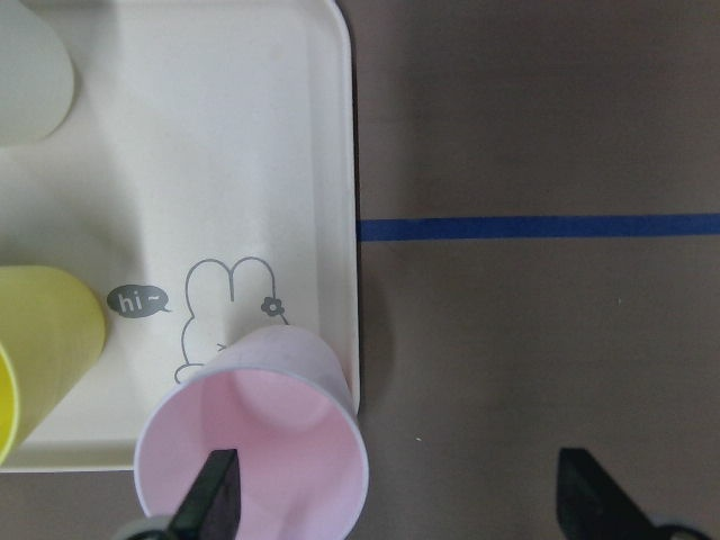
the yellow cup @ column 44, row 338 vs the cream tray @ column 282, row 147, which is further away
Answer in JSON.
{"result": "cream tray"}
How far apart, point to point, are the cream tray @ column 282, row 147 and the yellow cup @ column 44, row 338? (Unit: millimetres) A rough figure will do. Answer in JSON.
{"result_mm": 122}
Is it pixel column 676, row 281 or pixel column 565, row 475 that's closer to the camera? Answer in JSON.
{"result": "pixel column 565, row 475"}
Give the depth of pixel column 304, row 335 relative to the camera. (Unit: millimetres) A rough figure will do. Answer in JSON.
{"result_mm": 233}
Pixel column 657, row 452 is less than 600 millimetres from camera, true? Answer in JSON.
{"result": true}
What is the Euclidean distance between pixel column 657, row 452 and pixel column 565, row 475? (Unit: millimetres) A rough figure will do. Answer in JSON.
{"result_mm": 166}
